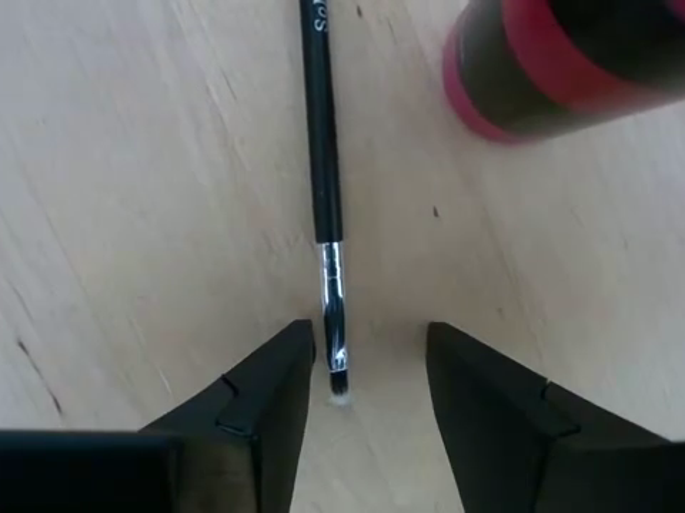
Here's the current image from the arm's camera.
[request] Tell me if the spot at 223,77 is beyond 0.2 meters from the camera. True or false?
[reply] False
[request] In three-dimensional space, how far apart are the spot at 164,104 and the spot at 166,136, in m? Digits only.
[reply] 0.006
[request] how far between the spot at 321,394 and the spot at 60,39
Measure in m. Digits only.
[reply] 0.090
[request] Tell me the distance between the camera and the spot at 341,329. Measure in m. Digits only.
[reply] 0.099
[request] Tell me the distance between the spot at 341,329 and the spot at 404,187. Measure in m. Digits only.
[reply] 0.033
